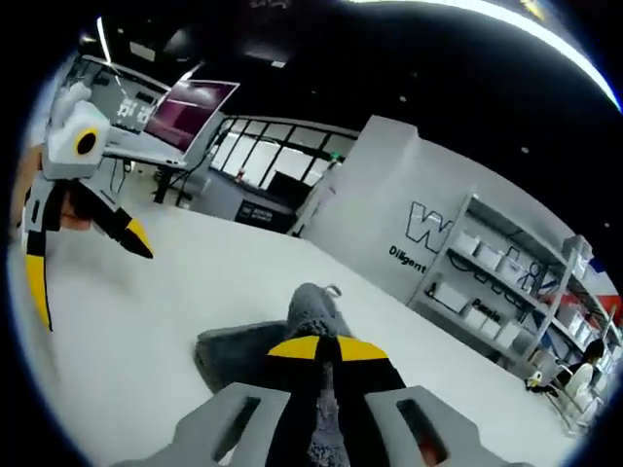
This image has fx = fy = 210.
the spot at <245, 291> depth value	0.33 meters
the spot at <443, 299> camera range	1.85 meters
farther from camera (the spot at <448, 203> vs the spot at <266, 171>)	The spot at <266, 171>
